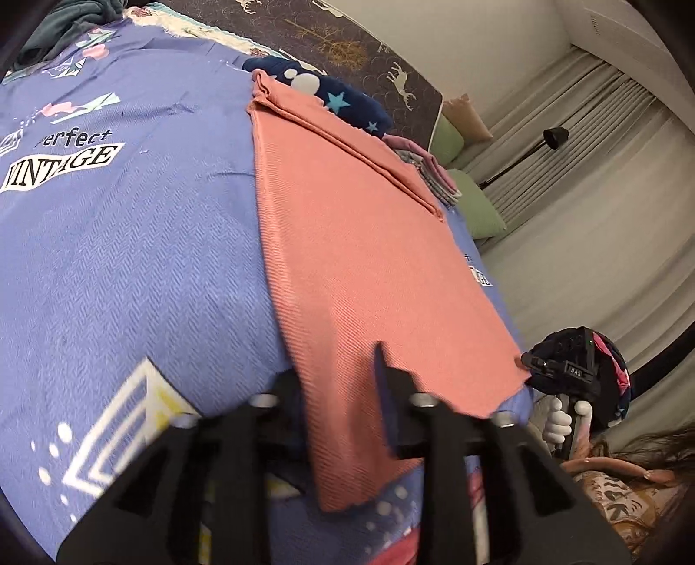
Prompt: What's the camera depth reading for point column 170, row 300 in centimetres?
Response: Close to 9.3 cm.

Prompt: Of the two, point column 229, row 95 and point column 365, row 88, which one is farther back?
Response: Point column 365, row 88 is the more distant one.

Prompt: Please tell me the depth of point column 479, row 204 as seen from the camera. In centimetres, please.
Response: Depth: 133.3 cm.

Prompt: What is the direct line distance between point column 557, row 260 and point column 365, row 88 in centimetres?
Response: Roughly 133.9 cm in a straight line.

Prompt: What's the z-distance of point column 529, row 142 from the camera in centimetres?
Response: That's 127.6 cm.

